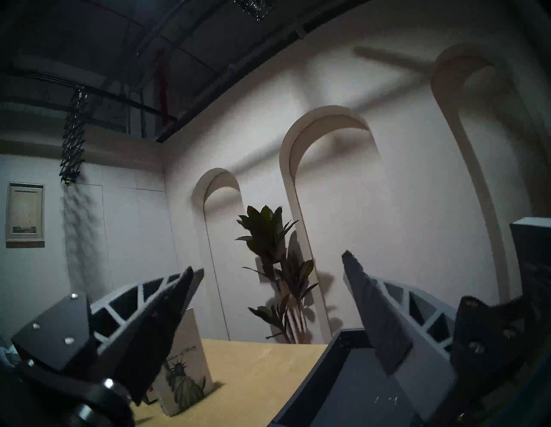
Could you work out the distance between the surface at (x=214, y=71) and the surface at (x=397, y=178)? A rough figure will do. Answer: 3.7 m
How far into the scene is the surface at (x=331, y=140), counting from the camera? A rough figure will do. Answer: 1.8 m
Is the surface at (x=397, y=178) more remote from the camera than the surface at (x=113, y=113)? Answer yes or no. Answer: no
